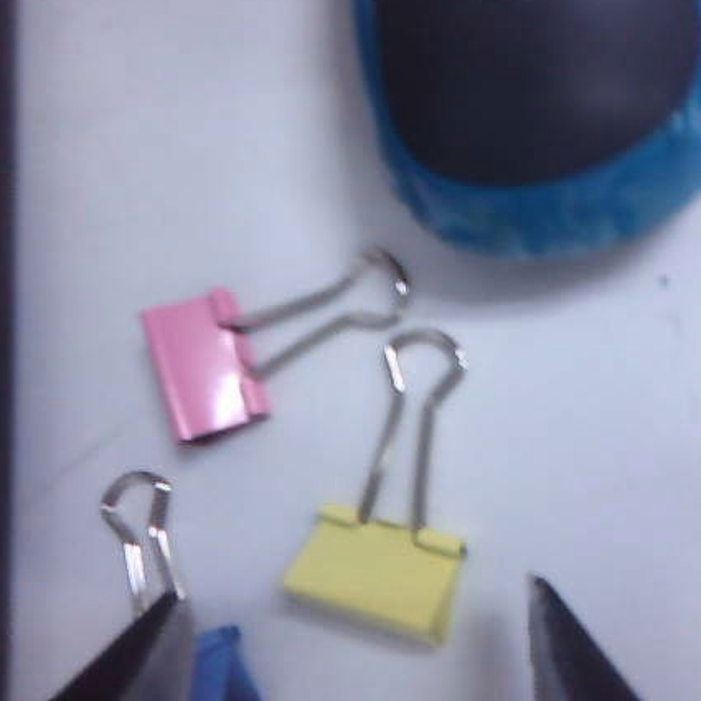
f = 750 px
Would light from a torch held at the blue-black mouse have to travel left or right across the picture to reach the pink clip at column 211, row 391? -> left
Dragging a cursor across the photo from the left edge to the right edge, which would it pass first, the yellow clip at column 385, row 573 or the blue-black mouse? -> the yellow clip
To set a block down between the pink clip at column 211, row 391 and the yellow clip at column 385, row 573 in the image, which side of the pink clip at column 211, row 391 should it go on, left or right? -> right
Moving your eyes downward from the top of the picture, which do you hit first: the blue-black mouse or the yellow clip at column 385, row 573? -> the blue-black mouse
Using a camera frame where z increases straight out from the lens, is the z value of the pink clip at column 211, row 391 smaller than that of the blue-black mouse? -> no
